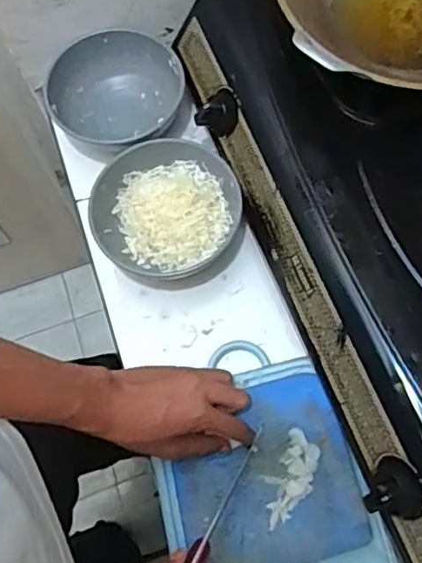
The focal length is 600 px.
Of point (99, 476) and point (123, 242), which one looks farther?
point (99, 476)

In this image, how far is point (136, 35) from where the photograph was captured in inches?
28.31

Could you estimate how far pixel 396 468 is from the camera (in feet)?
1.796

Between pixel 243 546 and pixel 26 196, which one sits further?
pixel 26 196

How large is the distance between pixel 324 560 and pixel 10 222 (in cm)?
91.3

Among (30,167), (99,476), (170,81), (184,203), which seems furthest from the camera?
(99,476)

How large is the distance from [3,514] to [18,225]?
0.874 metres

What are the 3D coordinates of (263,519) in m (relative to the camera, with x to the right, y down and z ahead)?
(0.050, 0.221, 0.594)

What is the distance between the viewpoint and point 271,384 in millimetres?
638

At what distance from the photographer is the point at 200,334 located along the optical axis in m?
0.677

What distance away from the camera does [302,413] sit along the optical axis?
62.5cm

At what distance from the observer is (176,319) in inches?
26.89

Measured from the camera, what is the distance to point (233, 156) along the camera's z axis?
674 mm

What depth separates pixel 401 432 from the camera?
54.8cm

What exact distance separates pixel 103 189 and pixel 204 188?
112 millimetres

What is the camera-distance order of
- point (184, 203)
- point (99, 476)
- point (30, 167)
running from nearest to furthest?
point (184, 203) → point (30, 167) → point (99, 476)

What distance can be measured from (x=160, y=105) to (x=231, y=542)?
49.8cm

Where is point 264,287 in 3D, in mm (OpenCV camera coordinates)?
(61, 6, 685)

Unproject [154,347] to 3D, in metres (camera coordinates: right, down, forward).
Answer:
(-0.061, 0.071, 0.684)

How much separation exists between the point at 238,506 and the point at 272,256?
0.244 metres

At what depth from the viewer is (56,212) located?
4.109 feet

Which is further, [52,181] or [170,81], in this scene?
[52,181]

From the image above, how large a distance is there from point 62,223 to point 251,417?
0.820m
